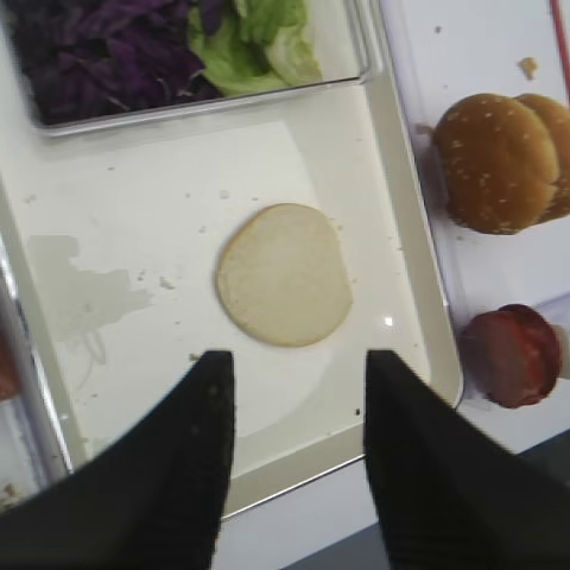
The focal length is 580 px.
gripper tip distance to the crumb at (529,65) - 0.415 m
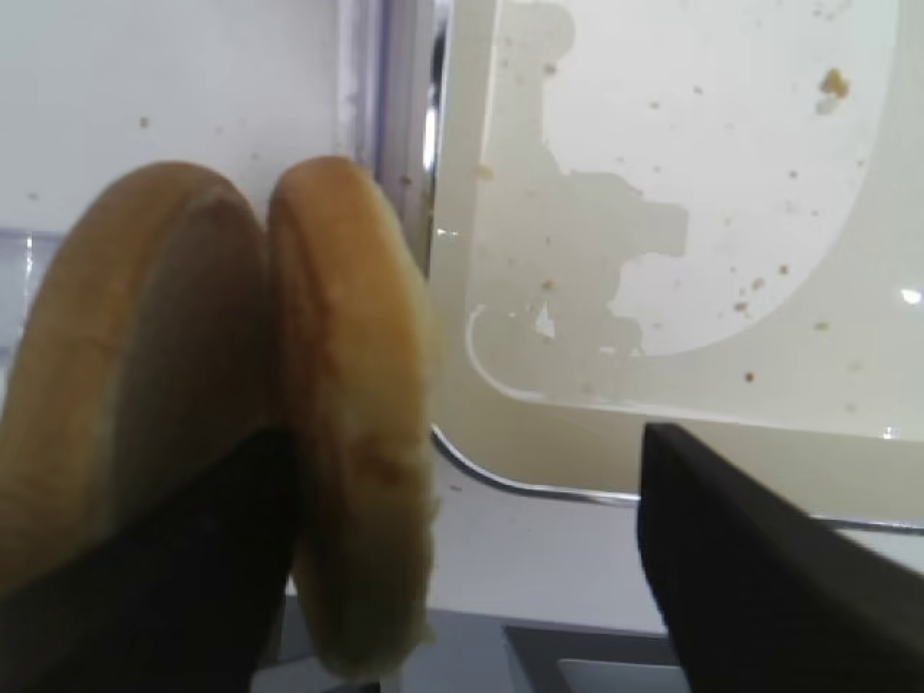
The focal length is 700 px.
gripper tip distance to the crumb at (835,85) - 0.110 m
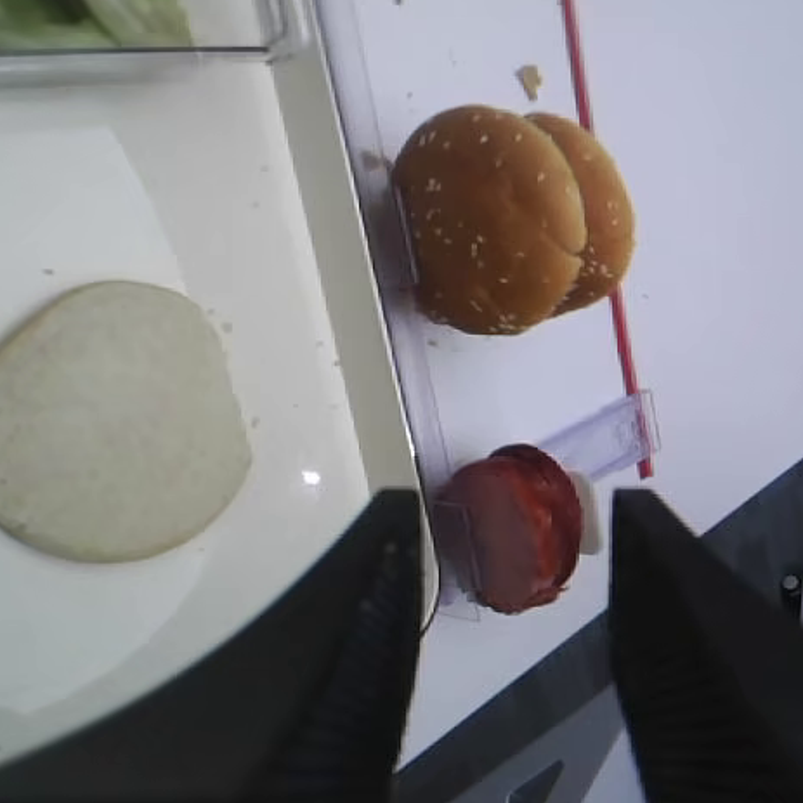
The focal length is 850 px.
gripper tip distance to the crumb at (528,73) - 0.354 m
